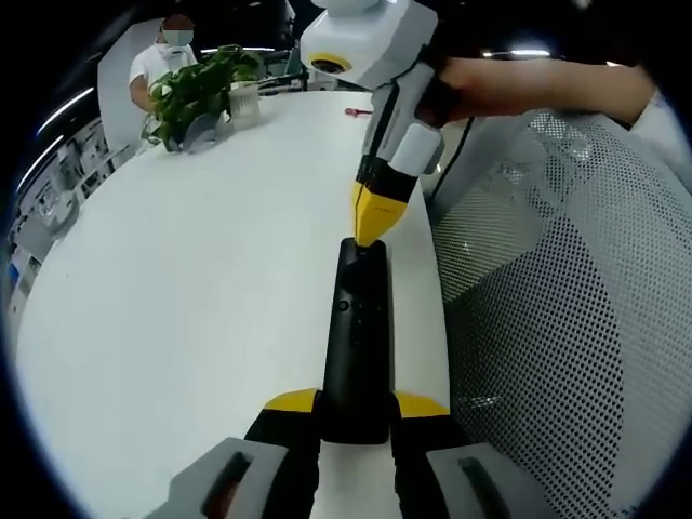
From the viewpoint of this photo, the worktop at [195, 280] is 167 millimetres away.
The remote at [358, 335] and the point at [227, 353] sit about 92 millimetres from each other.
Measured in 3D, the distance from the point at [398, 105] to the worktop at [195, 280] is 208 millimetres.
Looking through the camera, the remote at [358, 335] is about 129 millimetres away.
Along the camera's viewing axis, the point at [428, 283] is 182 millimetres out.
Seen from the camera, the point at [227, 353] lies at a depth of 133 millimetres.
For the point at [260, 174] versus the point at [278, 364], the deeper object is the point at [260, 174].
